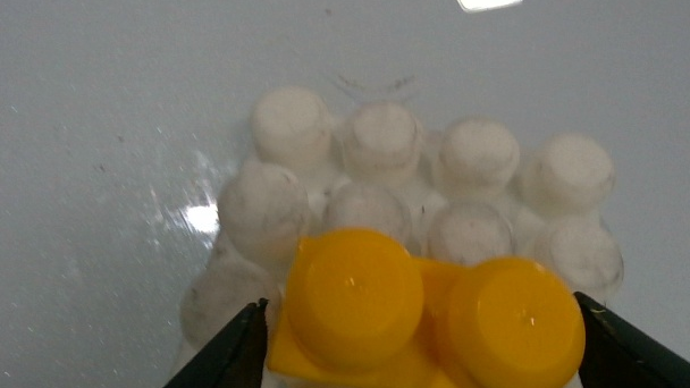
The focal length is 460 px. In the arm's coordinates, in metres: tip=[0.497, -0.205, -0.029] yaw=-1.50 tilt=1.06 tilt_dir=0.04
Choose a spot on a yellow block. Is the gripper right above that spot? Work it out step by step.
Yellow block: at (485, 337)
Where the gripper would land: (402, 297)
Gap right in the picture: about 0.011 m
Gap up in the picture: about -0.014 m
Picture right, in the arm's axes = (cos(yaw), sin(yaw)) = (cos(-1.50), sin(-1.50)) = (0.071, -0.997)
Picture up, in the arm's axes = (-sin(yaw), cos(yaw)) = (0.997, 0.071)
Move = gap right * picture right + gap up * picture up = 0.011 * (0.071, -0.997) + (-0.014) * (0.997, 0.071) = (-0.013, -0.012) m
Target = tip + move = (0.497, -0.205) + (-0.013, -0.012) = (0.484, -0.217) m
Length of the move = sqrt((-0.013)^2 + (-0.012)^2) = 0.018 m
Lined up (within 0.02 m)? 0.018 < 0.02, so yes
